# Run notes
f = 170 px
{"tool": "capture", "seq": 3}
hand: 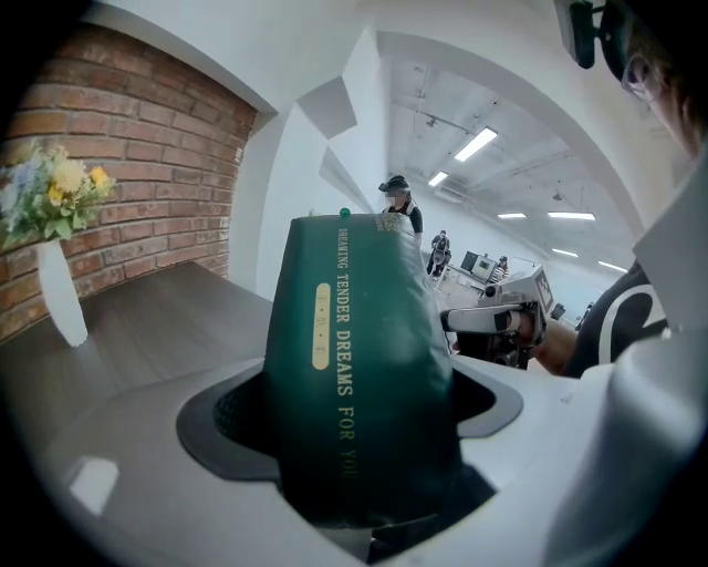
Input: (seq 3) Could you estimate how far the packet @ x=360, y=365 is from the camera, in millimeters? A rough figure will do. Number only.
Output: 74
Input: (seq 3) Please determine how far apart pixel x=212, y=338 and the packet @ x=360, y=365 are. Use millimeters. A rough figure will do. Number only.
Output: 387
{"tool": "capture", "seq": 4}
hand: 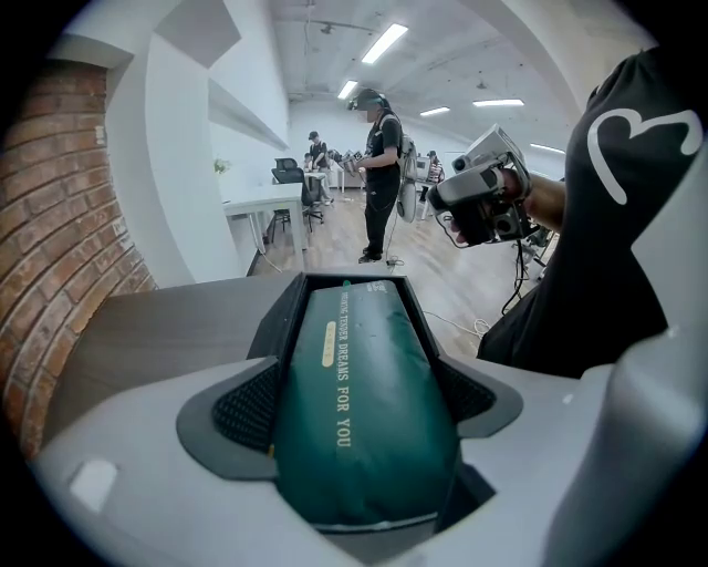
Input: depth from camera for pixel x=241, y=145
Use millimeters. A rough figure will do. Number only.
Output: 1169
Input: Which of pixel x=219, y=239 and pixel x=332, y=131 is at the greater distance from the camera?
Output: pixel x=332, y=131
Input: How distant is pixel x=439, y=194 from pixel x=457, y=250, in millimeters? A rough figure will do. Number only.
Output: 2863
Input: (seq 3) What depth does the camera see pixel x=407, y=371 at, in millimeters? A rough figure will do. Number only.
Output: 72
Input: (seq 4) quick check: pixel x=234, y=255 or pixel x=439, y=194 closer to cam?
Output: pixel x=439, y=194
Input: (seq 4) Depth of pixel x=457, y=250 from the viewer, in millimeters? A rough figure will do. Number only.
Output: 2490
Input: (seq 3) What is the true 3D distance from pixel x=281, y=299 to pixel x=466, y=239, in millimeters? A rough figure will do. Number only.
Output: 5832
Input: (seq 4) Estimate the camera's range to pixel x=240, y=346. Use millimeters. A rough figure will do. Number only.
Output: 196
